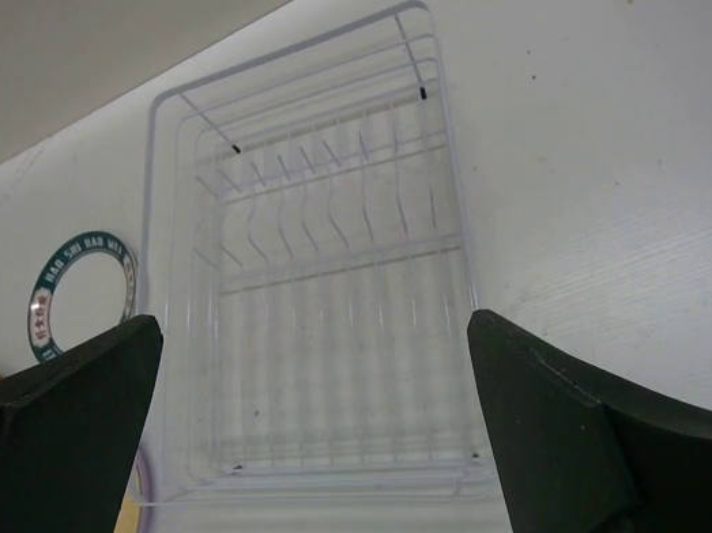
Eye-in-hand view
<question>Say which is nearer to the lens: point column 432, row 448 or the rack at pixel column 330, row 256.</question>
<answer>Point column 432, row 448.</answer>
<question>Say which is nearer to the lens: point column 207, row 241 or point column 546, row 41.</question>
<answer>Point column 546, row 41.</answer>
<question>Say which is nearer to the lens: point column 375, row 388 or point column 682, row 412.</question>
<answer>Point column 682, row 412.</answer>
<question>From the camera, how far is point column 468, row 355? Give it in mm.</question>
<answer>479 millimeters.</answer>
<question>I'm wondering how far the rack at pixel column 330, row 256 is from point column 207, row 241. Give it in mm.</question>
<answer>161 millimeters.</answer>
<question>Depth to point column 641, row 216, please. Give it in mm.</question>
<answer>456 millimeters.</answer>
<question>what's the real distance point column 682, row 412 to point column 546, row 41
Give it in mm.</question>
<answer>531 millimeters.</answer>
